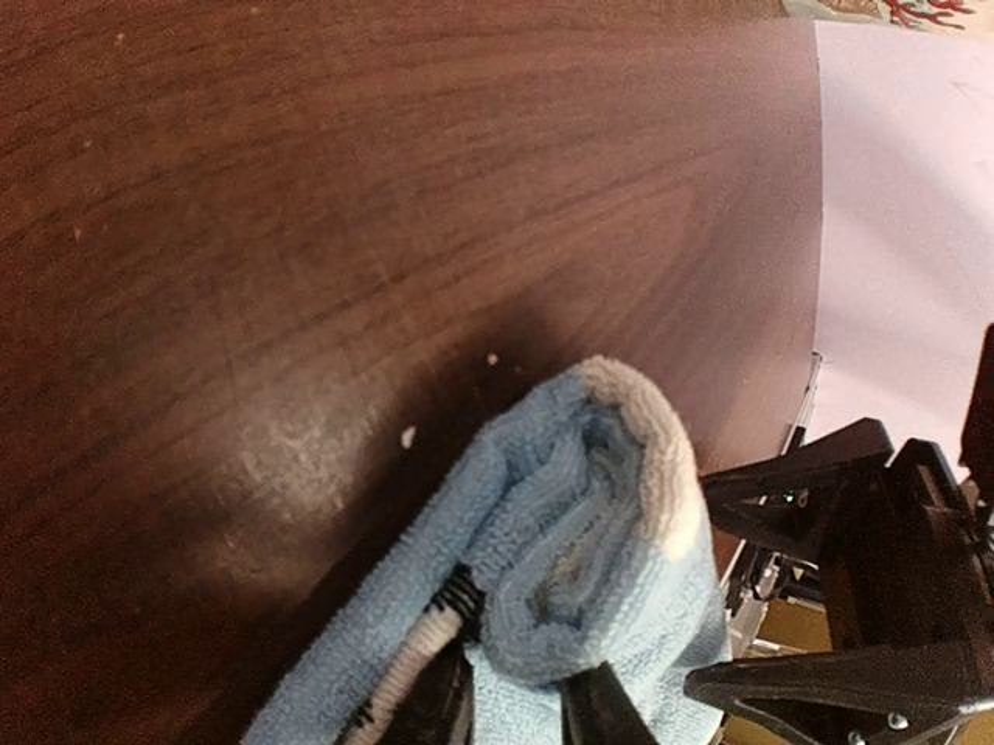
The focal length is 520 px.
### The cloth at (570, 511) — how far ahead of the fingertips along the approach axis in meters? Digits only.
0.011

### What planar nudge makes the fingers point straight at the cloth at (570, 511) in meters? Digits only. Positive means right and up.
+0.010, +0.029

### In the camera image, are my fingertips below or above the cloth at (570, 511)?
below

